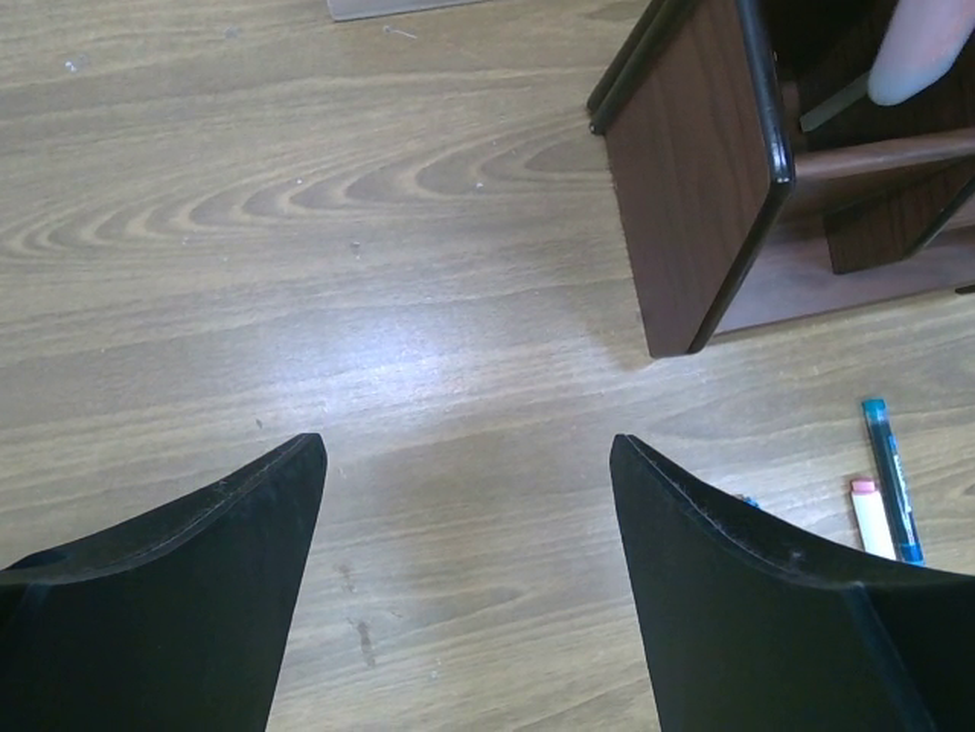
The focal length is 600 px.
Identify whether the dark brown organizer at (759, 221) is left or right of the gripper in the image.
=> With the gripper as reference, the dark brown organizer at (759, 221) sits to the right.
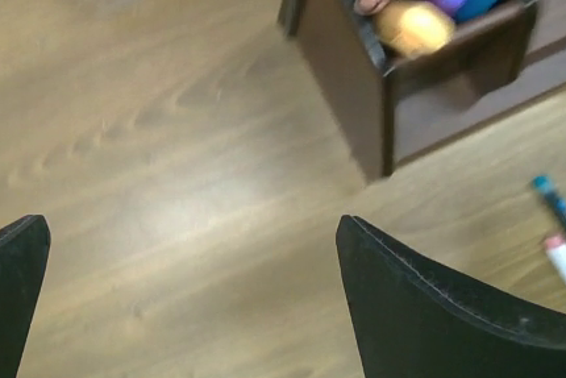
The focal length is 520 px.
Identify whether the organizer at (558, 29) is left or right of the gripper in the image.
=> With the gripper as reference, the organizer at (558, 29) sits to the right.
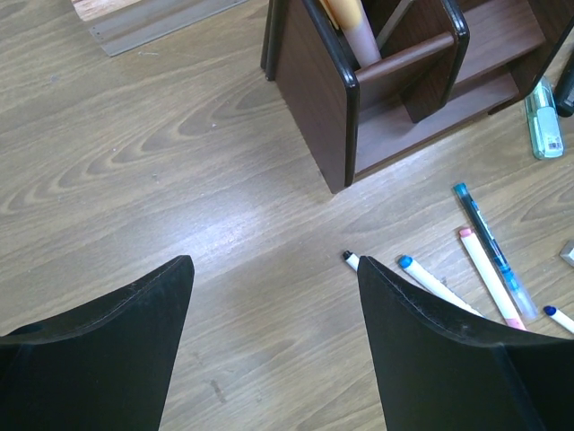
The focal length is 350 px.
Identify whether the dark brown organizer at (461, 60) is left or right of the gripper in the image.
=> With the gripper as reference, the dark brown organizer sits to the right.
